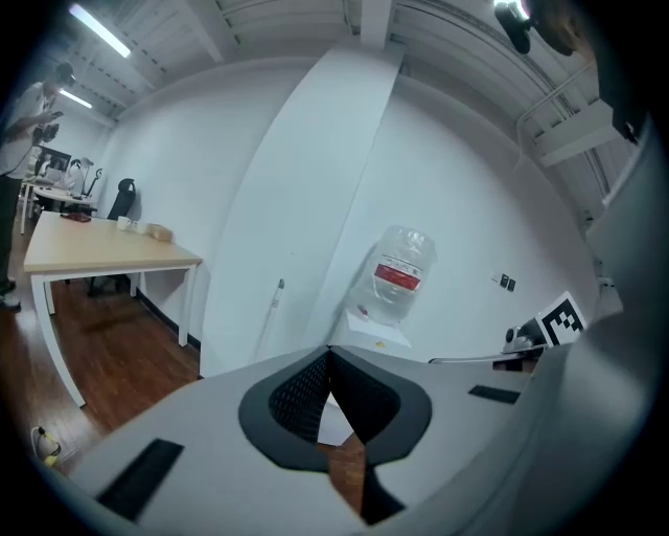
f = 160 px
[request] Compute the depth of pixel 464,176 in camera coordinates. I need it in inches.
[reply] Its depth is about 34.3 in.
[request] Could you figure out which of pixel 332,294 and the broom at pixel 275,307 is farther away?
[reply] Pixel 332,294 is further.
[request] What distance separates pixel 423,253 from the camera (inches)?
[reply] About 25.3 in from the camera.
